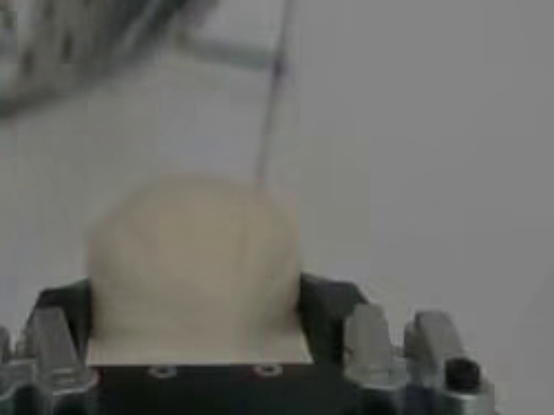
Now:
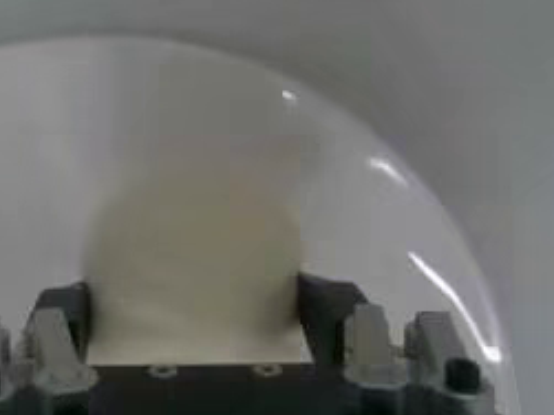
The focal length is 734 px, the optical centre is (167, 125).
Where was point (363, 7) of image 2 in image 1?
out of view
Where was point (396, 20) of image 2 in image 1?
out of view
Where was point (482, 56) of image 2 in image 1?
out of view
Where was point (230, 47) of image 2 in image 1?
out of view
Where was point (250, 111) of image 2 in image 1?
out of view
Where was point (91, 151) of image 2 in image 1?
out of view
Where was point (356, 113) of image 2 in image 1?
out of view
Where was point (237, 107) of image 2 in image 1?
out of view
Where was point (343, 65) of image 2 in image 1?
out of view
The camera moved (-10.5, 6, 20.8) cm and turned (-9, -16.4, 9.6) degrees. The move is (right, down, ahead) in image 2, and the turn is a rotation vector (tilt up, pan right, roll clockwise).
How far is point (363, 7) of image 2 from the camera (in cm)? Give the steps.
Same point in image 1: out of view, so can't triangulate
Estimated depth ≈ 29.3 cm
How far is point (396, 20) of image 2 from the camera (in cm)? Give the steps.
Same point in image 1: out of view, so can't triangulate
Estimated depth ≈ 29.6 cm
